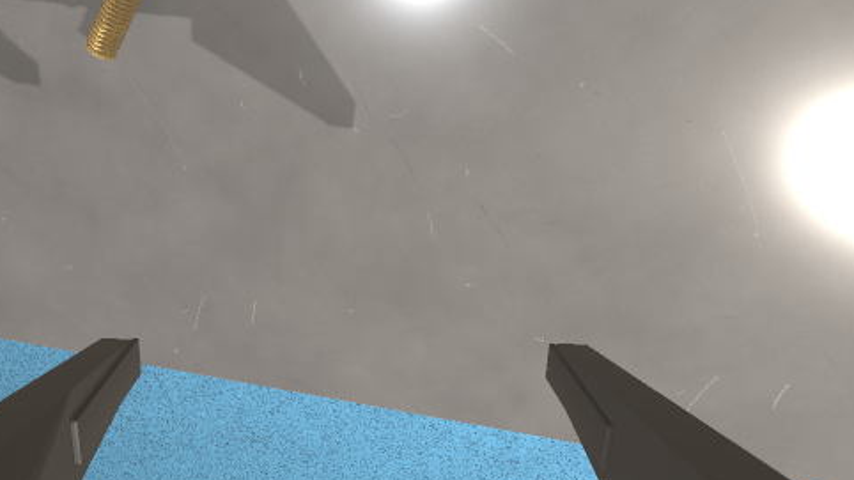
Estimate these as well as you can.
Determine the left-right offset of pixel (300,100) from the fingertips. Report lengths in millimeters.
18 mm to the left.
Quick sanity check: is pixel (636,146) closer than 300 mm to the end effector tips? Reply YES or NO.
YES.
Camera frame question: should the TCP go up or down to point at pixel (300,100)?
Up.
